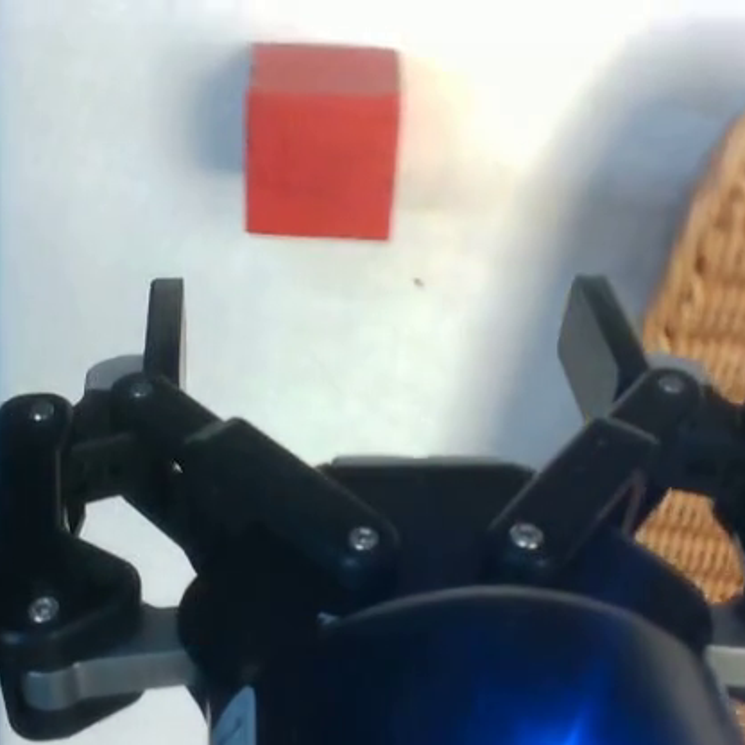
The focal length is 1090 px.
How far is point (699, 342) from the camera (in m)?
0.433
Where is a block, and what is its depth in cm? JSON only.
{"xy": [323, 102], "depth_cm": 33.3}
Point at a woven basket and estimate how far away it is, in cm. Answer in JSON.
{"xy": [733, 308], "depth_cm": 42.4}
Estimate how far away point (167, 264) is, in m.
0.427
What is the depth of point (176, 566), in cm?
52.2
